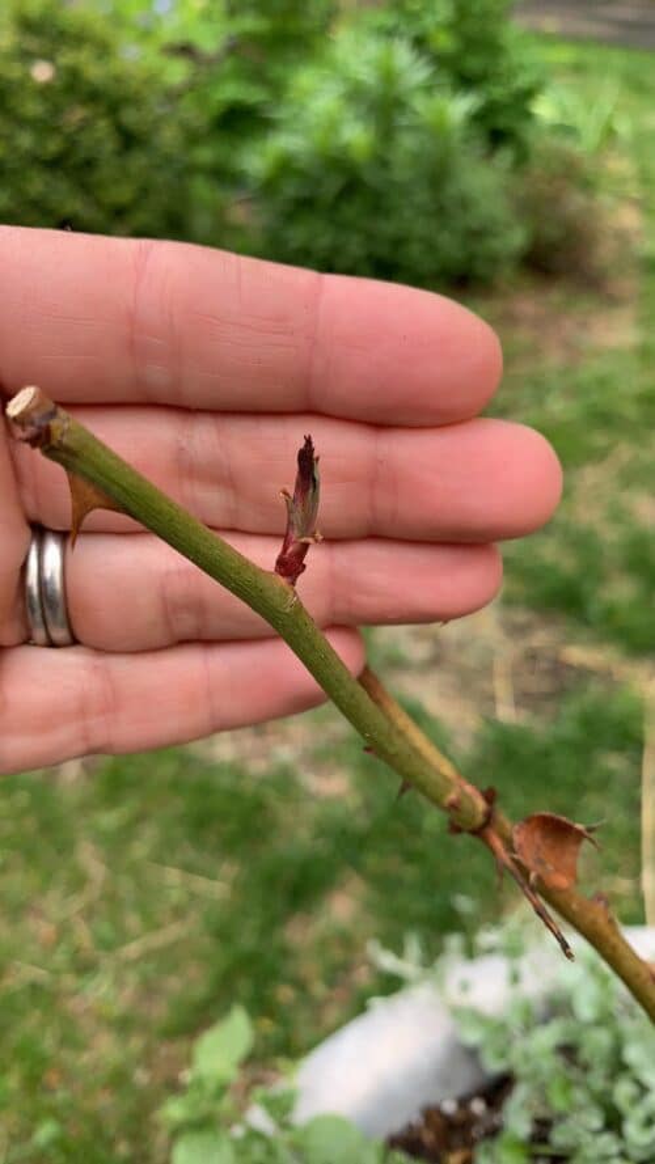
- Tell me how wide the dried brown leaf at pixel <550, 847> is. A rough figure will do. Reply in plain English.
- Somewhere near 1 centimetre.
- How far is the reddish bud at pixel <300, 516> from where the picture was taken? A rough figure will do. Reply in plain English.
- 22 centimetres.
- Which object lies further away from the lens, the dried brown leaf at pixel <550, 847> or the stacked silver ring at pixel <47, 589>? Reply in plain English.
- The stacked silver ring is farther.
- Can you measure the dried brown leaf at pixel <550, 847> to the reddish bud at pixel <300, 516>? A rough figure will do. Reply in plain English.
- 7 centimetres or so.
